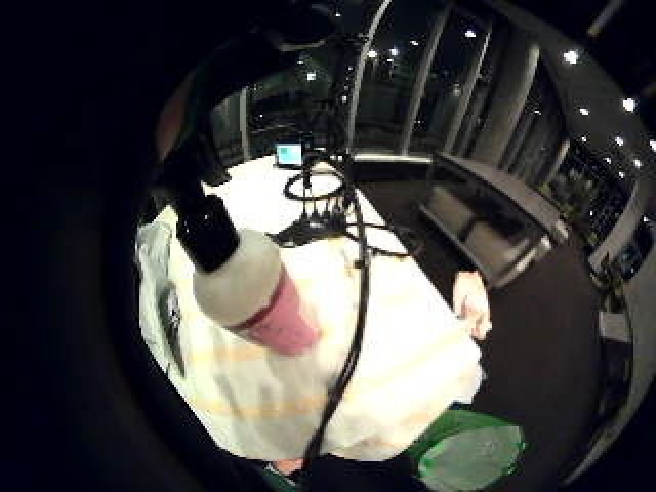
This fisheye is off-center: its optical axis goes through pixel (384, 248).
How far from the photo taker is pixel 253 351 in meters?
0.130

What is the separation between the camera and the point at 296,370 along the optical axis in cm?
13.8
